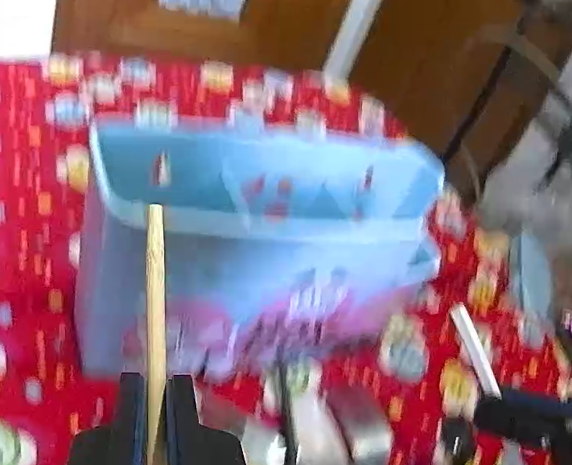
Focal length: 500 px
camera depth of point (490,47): 89 centimetres
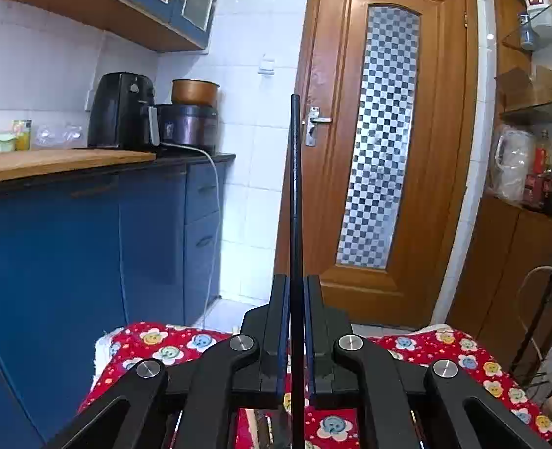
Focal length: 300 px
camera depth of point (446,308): 136 centimetres
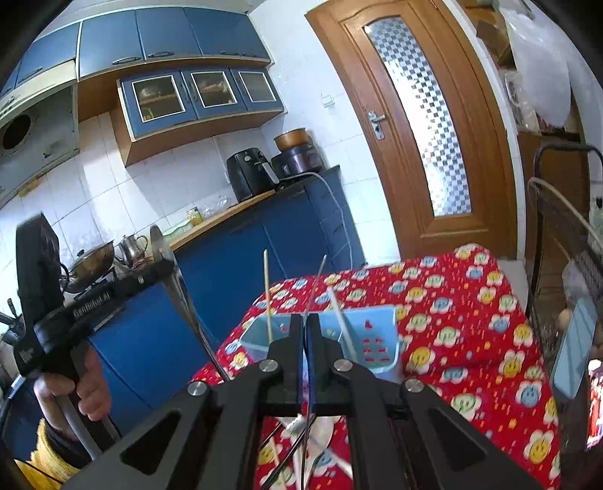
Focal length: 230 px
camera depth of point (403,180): 125 centimetres
